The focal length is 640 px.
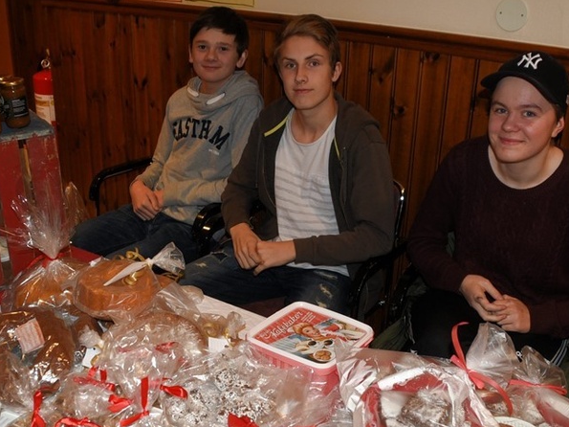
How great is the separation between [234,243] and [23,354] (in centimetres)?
109

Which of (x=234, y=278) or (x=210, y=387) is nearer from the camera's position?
(x=210, y=387)

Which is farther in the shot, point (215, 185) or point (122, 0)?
point (122, 0)

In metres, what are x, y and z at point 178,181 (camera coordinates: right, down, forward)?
(-0.46, -0.14, 2.74)

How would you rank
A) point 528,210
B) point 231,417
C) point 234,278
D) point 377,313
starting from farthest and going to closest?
point 377,313 > point 234,278 > point 528,210 > point 231,417

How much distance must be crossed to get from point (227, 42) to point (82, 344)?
1.56 m

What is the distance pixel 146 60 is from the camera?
3.23 metres

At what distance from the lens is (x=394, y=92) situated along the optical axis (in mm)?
2463

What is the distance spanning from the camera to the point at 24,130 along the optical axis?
1.74 m

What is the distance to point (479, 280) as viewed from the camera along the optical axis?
6.42ft

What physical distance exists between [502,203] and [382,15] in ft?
2.78

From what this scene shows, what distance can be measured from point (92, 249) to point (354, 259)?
117 cm

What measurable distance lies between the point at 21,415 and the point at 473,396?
86cm

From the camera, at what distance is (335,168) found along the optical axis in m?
2.22

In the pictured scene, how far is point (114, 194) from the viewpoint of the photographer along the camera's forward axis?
3.76 m

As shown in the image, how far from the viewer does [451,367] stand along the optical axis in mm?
1200

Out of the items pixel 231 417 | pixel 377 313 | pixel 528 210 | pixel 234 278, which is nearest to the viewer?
pixel 231 417

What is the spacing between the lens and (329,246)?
2142 millimetres

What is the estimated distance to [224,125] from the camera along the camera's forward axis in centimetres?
267

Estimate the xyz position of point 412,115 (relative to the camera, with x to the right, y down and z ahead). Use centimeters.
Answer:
(47, -36, 244)

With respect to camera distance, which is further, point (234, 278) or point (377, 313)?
point (377, 313)

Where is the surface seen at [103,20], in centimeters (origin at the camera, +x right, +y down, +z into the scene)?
(-96, -103, 335)

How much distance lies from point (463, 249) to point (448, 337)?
32cm
